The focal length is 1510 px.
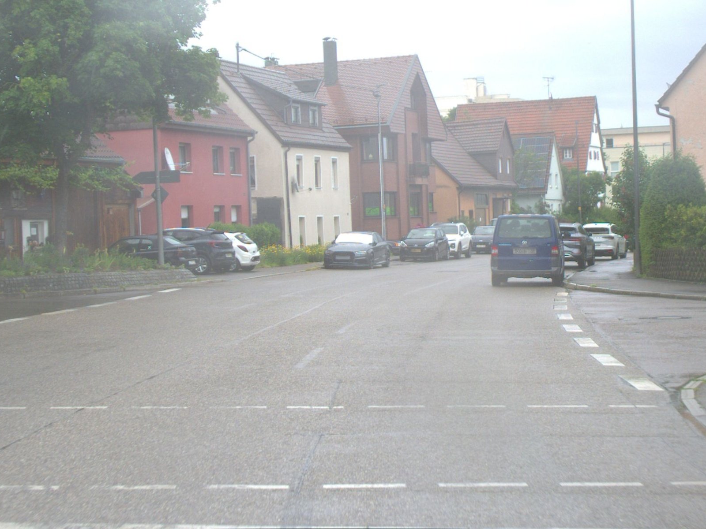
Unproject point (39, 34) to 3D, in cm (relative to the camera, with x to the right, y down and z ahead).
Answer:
(-805, -587, 3864)

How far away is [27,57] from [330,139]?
35.0 meters

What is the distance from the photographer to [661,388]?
50.1ft

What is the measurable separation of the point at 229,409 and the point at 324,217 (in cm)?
5702

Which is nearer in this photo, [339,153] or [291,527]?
[291,527]

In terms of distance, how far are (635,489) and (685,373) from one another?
828 cm

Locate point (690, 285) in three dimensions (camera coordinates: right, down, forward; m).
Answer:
(8.08, 0.50, 36.36)

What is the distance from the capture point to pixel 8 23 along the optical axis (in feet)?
121

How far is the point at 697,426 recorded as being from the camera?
12197mm

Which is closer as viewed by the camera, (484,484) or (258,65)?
(484,484)

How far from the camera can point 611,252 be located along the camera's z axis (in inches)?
2562

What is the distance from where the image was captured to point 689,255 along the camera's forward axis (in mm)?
37831

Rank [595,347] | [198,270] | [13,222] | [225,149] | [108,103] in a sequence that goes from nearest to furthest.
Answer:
[595,347] → [108,103] → [198,270] → [13,222] → [225,149]

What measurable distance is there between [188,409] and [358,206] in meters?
61.4

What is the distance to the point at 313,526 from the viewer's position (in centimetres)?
806

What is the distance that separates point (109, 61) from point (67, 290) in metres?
5.61

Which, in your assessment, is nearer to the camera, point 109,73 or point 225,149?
point 109,73

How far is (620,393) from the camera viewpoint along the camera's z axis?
14.9 metres

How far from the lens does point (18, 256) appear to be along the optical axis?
38.0 metres

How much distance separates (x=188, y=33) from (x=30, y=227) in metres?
10.9

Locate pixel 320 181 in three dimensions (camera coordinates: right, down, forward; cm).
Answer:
(-152, -379, 6957)

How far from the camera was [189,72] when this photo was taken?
1577 inches

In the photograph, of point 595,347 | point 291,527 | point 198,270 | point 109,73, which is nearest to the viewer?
point 291,527
